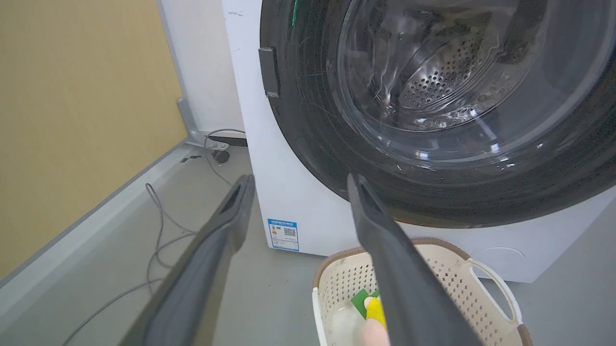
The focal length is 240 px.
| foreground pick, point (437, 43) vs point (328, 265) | point (437, 43) |
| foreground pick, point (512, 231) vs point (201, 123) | point (512, 231) |
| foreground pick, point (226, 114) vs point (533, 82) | point (533, 82) |
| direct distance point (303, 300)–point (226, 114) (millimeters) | 818 |
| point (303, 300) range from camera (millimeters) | 526 |
